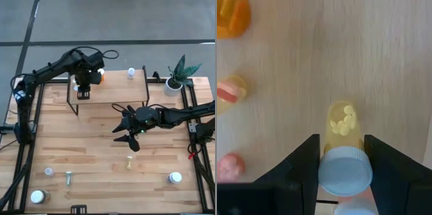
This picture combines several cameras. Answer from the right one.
Q1. Is point (x=290, y=32) nearer the camera than the upright yellow bottle at (x=343, y=146), or is it the reverse?
A1. upright yellow bottle at (x=343, y=146)

Q2. Is point (x=283, y=10) nearer the camera than point (x=304, y=114), or is it the reverse?
A2. point (x=283, y=10)

Q3. Is point (x=291, y=100) nearer the camera than point (x=248, y=179), or is it the reverse?
A3. point (x=291, y=100)

Q4. Could you tell me how far apart point (x=290, y=32) and the upright yellow bottle at (x=343, y=146) really are (cm)? Leave out the unit.
A4. 8.8

